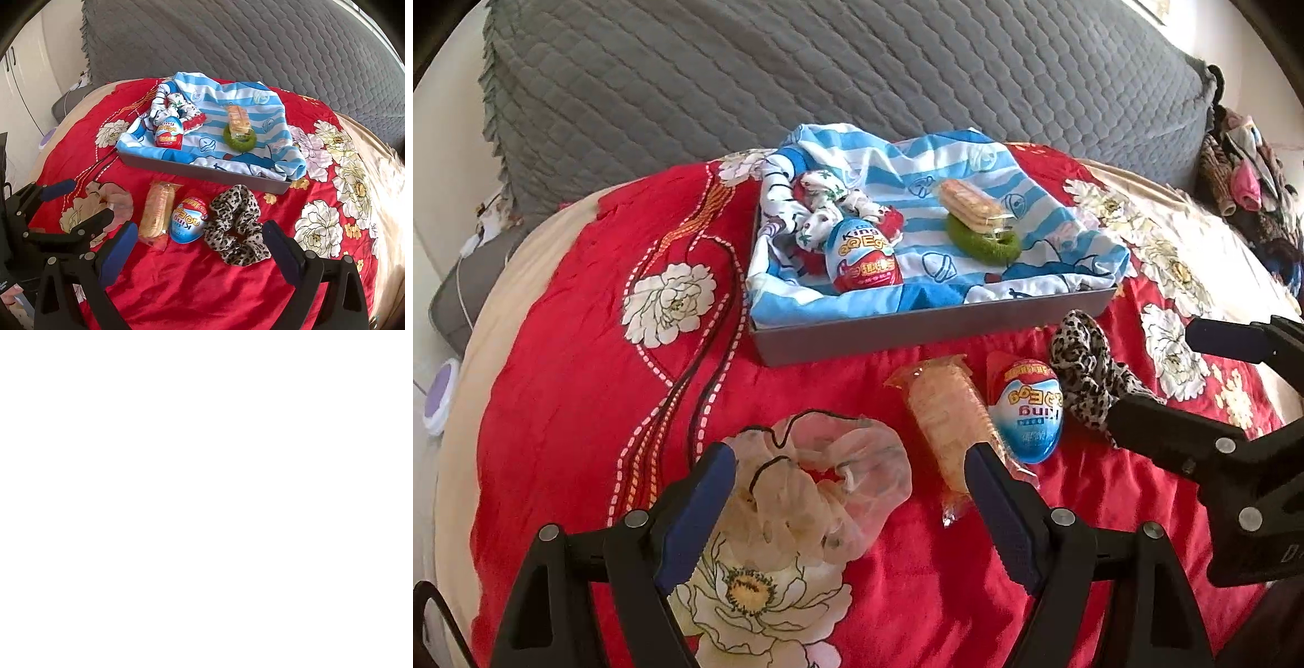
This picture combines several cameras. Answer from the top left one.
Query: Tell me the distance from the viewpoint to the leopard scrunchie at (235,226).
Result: About 19.7 centimetres
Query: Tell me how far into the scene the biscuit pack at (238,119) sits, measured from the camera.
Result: About 28.6 centimetres
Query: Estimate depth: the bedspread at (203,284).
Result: About 16.3 centimetres
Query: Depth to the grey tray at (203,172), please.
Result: About 24.3 centimetres
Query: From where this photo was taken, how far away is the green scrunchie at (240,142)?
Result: About 28.4 centimetres
